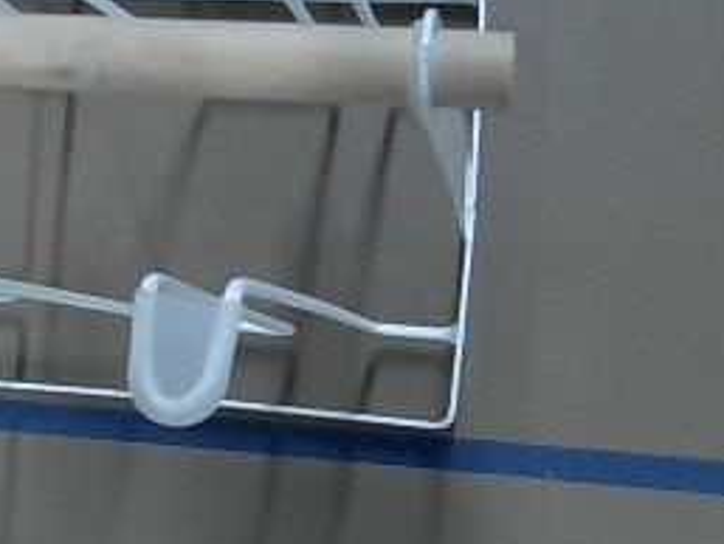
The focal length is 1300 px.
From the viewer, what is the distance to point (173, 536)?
39.4 cm

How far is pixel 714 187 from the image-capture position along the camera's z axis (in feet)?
1.275

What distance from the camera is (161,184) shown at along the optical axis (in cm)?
40.5

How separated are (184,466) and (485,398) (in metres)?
0.094

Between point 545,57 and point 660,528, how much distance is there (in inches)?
5.64

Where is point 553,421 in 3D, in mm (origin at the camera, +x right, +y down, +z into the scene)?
(56, 44, 386)

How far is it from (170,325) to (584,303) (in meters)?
0.178

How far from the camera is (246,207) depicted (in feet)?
1.319

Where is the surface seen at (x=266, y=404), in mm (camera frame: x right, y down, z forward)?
(-29, 40, 390)

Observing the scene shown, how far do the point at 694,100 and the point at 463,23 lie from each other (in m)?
0.072

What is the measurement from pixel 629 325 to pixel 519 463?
5.2cm

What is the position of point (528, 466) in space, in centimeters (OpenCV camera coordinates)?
(4.9, 5.7, 38.5)

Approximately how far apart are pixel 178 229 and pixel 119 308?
0.134ft

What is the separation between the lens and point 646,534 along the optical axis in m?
0.380

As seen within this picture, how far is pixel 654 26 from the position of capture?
396 mm

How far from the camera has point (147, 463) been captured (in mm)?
397

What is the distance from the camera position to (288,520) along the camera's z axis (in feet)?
1.283

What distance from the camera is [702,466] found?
1.248 ft
